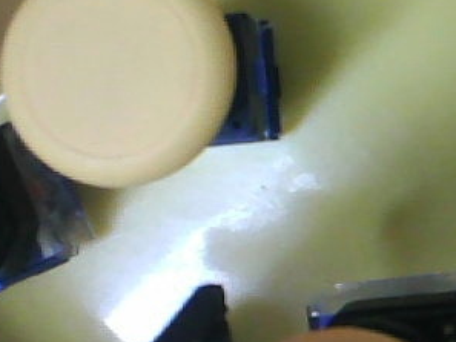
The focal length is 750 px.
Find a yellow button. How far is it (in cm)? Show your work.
Location: (118, 60)
Edge pixels: (7, 98), (230, 42)
Span in pixels = sqrt((230 - 7)**2 + (98 - 42)**2) = 230 px
Real span ~ 3.8 cm
Distance from the camera = focal length * real span / span in pixels = 750 * 3.8 / 230 = 12.4 cm
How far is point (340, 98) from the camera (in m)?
0.198
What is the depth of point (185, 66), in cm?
12.5
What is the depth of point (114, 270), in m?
0.201
